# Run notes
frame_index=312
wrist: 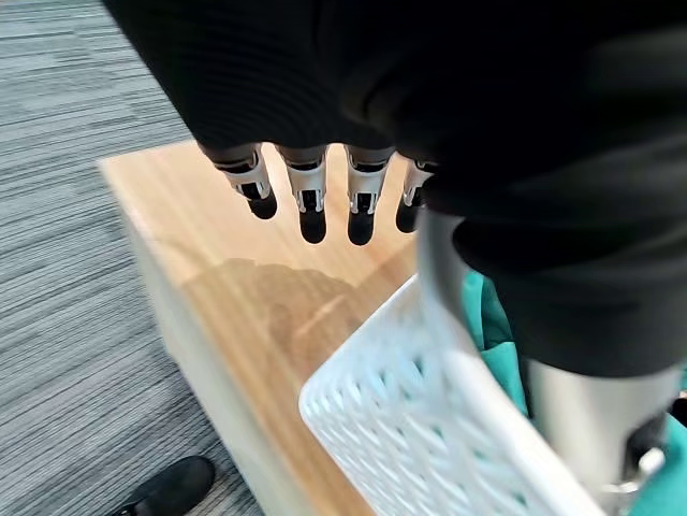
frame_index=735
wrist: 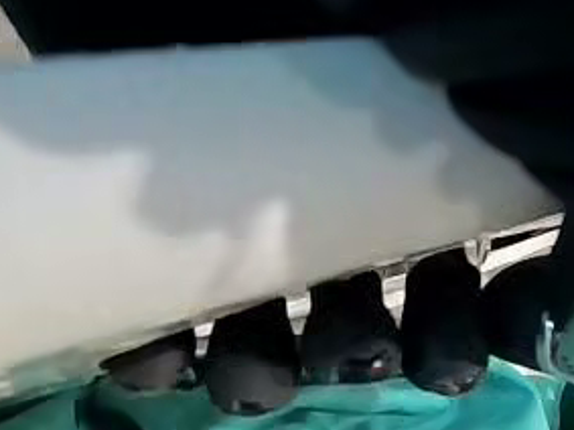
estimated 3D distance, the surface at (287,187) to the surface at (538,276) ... 0.045 metres.
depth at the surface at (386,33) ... 0.069 metres.
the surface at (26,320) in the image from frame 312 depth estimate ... 0.551 metres.
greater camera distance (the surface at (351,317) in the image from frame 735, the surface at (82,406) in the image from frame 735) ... The surface at (82,406) in the image from frame 735.
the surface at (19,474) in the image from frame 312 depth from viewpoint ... 0.464 metres.
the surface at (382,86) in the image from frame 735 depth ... 0.072 metres.
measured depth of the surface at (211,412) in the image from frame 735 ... 0.131 metres.
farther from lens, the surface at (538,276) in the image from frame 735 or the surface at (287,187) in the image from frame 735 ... The surface at (538,276) in the image from frame 735.
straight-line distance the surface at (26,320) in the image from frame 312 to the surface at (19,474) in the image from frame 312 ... 0.234 metres.
